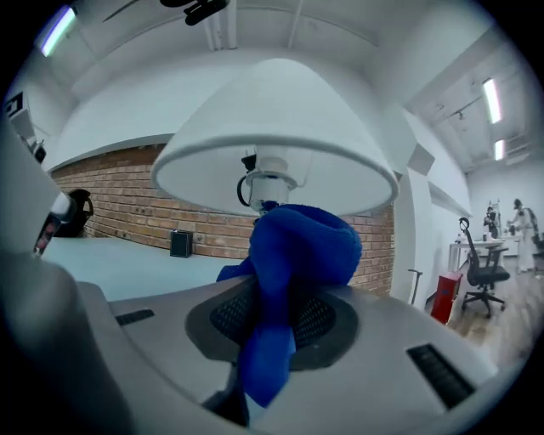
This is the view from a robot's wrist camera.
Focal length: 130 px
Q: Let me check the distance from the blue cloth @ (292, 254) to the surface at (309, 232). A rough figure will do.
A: The blue cloth @ (292, 254) and the surface at (309, 232) are 23 mm apart.
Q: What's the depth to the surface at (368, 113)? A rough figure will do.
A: Seen from the camera, the surface at (368, 113) lies at a depth of 837 mm.
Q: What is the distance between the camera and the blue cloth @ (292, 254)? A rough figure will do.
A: The distance between the lens and the blue cloth @ (292, 254) is 98 mm.
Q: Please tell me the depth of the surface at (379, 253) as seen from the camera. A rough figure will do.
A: Looking through the camera, the surface at (379, 253) is about 810 mm away.
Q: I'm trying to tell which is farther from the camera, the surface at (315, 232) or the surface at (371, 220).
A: For the surface at (315, 232) versus the surface at (371, 220), the deeper object is the surface at (371, 220).
